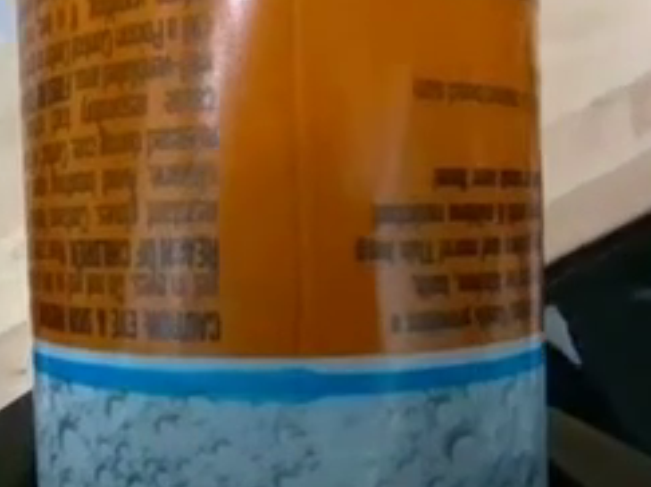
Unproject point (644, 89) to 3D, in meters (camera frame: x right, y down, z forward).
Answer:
(0.150, -0.074, 0.454)

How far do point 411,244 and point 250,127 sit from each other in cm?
1.5

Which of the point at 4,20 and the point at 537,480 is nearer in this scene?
the point at 537,480

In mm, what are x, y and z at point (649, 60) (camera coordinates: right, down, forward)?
(149, -86, 442)

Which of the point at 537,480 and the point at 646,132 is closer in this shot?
the point at 537,480

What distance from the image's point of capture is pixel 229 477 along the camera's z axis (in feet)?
0.213

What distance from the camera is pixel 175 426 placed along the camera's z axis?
66 millimetres

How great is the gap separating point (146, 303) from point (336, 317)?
0.015 meters

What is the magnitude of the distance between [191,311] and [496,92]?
31 millimetres

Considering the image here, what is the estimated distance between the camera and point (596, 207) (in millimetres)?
503

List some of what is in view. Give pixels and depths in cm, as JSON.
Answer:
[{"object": "orange tube", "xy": [277, 113], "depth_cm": 6.5}]

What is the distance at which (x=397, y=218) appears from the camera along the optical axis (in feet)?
0.223

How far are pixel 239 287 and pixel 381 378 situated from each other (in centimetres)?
1.3

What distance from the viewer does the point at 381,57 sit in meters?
0.067

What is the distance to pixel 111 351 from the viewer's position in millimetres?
68

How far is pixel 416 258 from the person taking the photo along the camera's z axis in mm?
69

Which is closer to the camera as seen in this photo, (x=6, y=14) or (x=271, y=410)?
(x=271, y=410)

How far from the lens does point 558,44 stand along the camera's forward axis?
16.28 inches
